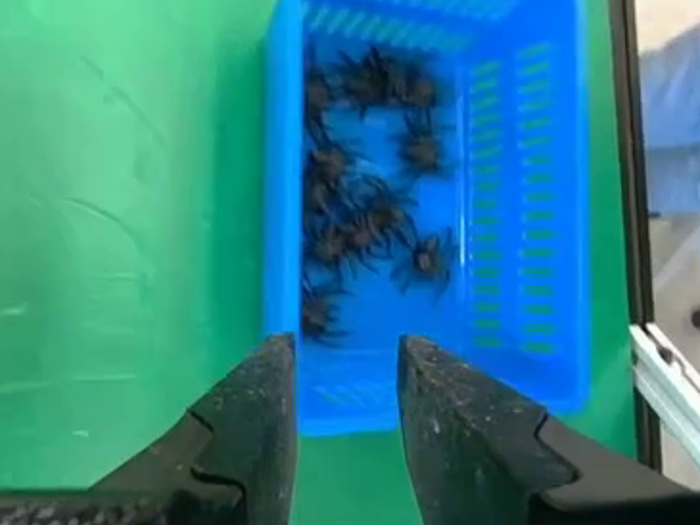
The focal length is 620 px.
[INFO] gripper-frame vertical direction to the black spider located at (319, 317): down
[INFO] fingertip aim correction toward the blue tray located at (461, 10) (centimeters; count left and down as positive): -5, -6
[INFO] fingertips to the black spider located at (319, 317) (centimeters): 12
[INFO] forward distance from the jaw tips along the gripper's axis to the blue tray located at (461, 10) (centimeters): 15
